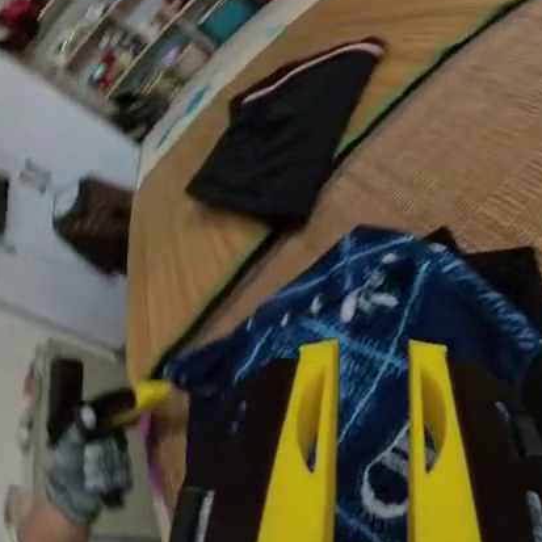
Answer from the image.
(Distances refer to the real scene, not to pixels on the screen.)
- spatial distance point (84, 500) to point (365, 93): 0.659 metres
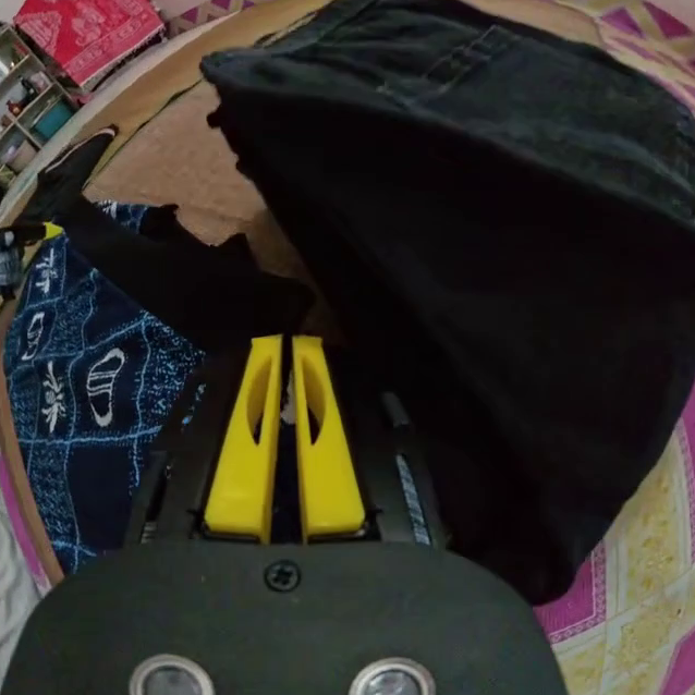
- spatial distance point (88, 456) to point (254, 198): 0.337 metres
